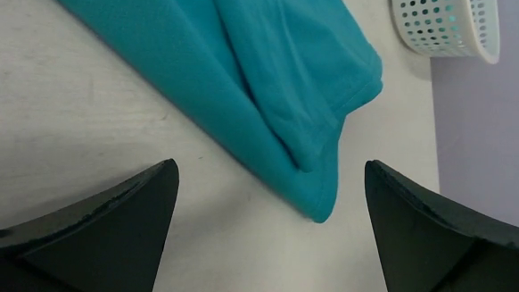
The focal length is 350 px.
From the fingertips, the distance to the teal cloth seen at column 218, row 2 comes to 93 mm.
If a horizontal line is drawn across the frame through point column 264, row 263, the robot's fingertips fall above it.
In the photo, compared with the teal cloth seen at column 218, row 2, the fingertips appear lower.
